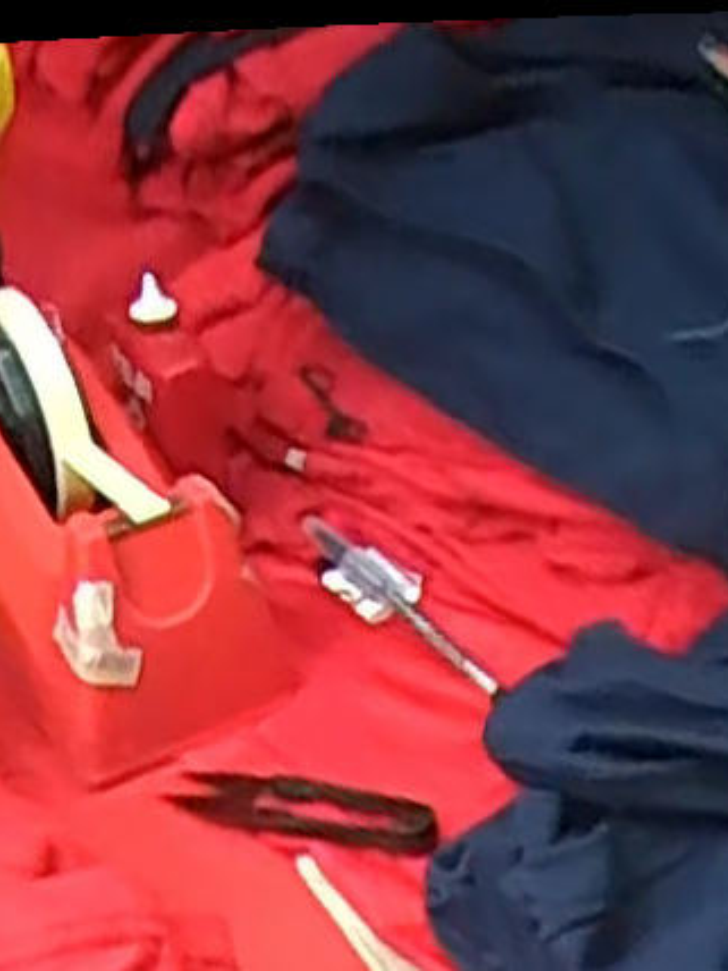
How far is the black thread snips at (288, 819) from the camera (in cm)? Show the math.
Edge pixels: (166, 793), (439, 835)
Real size ≈ 9.0 cm
Size in the image = √((439 - 166)² + (835 - 793)²) = 276 px
Focal length ≈ 1770 px
Depth = focal length × real size / size in the image = 1770 × 9.0 / 276 = 57.7 cm
